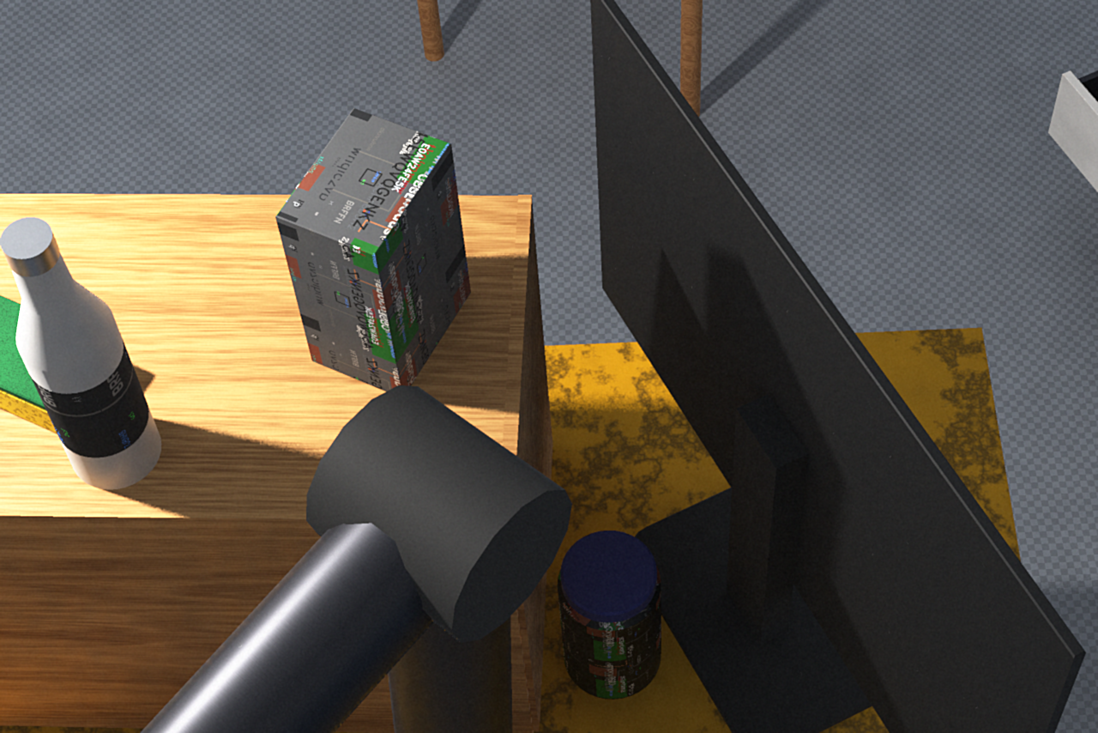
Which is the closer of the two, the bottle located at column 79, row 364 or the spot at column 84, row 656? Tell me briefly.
Going with the bottle located at column 79, row 364.

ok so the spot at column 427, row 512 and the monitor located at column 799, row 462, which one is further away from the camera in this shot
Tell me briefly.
The monitor located at column 799, row 462 is further.

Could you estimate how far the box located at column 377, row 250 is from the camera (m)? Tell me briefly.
Maybe 1.23 meters.

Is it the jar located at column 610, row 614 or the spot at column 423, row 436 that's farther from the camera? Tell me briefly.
The jar located at column 610, row 614 is further away.

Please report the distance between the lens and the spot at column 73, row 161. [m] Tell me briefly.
About 2.83 meters from the camera.

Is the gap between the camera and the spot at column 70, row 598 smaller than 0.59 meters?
nope

